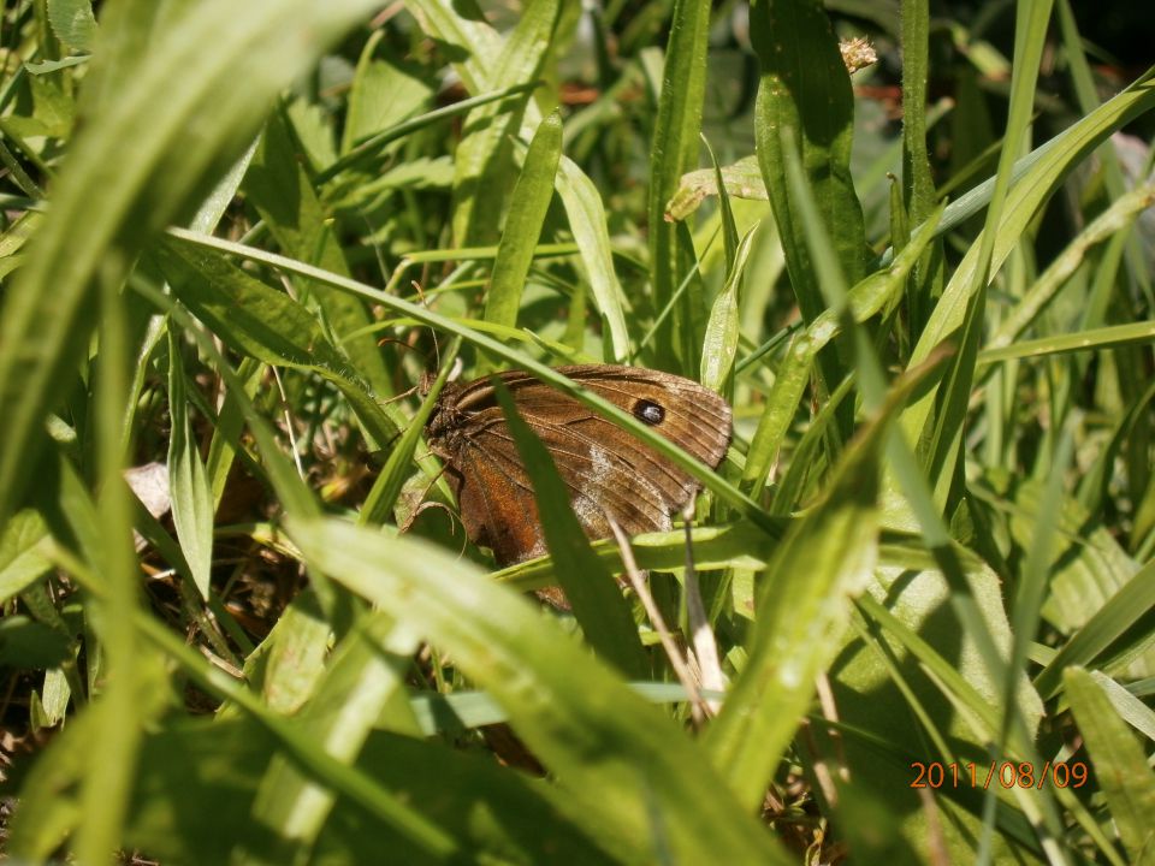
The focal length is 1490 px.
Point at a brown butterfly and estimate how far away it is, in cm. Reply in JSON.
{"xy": [574, 451], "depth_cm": 18.2}
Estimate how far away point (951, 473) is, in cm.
14.5
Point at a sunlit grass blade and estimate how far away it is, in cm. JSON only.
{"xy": [525, 223], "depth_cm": 16.7}
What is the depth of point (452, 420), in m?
0.178
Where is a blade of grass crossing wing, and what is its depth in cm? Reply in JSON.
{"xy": [575, 555], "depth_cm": 13.2}
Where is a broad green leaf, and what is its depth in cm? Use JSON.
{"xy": [312, 244], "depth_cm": 17.4}
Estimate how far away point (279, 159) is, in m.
0.172
